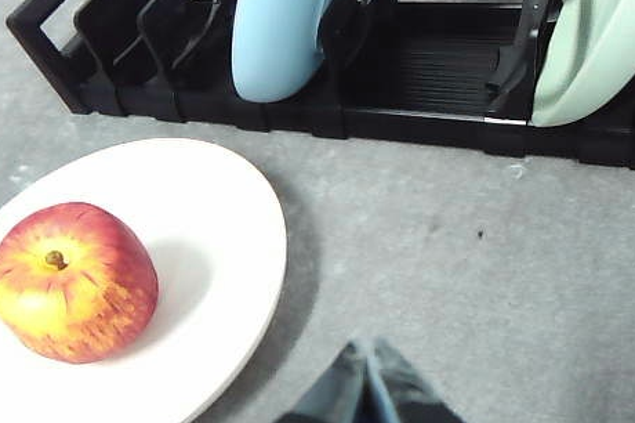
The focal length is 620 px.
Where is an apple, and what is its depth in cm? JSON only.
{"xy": [73, 282], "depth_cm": 27.0}
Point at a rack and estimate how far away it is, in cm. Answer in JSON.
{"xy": [412, 76], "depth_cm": 39.6}
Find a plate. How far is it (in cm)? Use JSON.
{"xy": [211, 252], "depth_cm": 34.5}
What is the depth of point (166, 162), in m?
0.370
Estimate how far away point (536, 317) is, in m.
0.284
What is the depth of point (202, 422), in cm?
29.0
